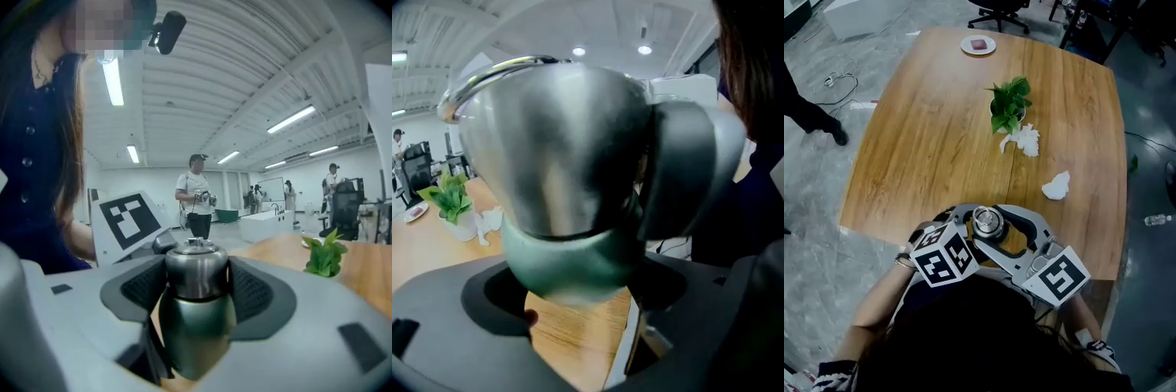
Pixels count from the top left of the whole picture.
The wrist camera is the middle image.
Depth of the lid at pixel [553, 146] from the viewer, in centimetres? Around 3.0 cm.
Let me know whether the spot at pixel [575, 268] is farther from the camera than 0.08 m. nope
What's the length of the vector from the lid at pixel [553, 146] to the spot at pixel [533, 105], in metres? They're about 0.013 m apart.
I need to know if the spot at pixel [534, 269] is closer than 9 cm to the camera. yep
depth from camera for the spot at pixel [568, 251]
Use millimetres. Estimated at 42 mm.
